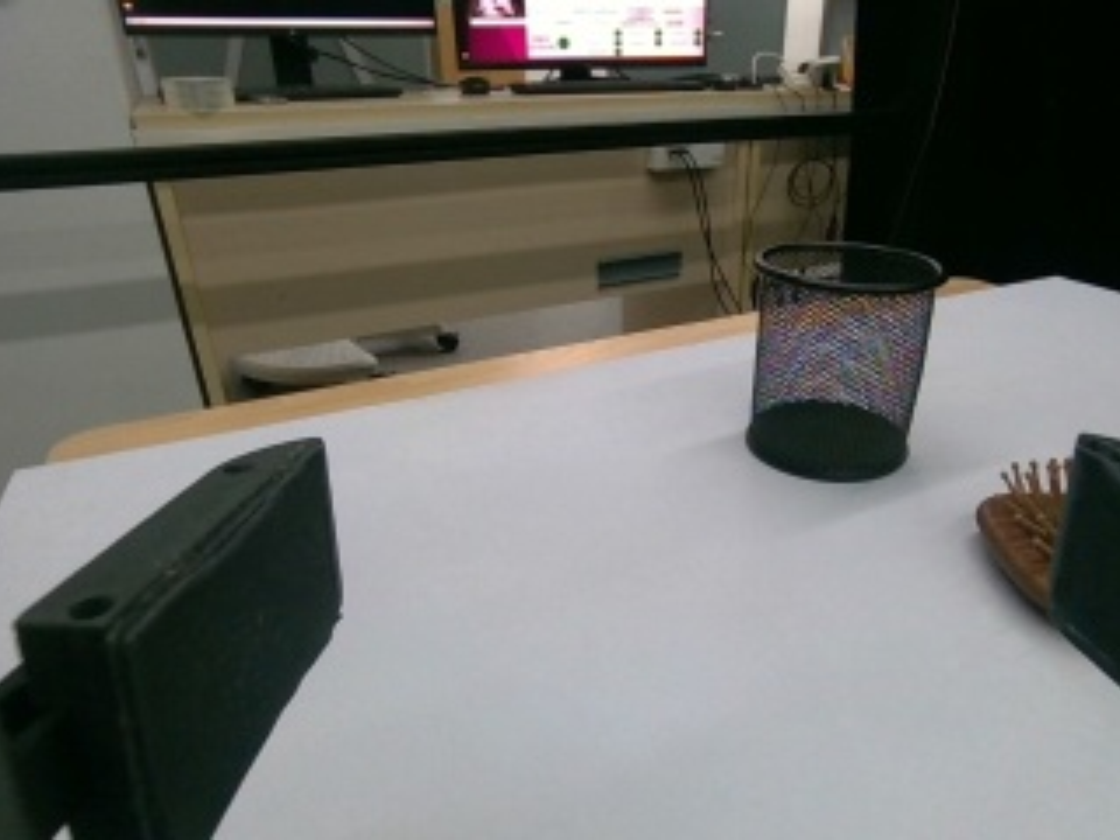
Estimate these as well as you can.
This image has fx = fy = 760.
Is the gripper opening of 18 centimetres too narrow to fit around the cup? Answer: No
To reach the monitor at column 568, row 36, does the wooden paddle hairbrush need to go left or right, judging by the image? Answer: left
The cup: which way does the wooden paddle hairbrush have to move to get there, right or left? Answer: left
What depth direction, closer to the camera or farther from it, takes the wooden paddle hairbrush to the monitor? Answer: farther
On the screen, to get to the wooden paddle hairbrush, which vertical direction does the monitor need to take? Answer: down
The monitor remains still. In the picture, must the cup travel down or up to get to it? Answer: up
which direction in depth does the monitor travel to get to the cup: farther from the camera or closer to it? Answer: closer
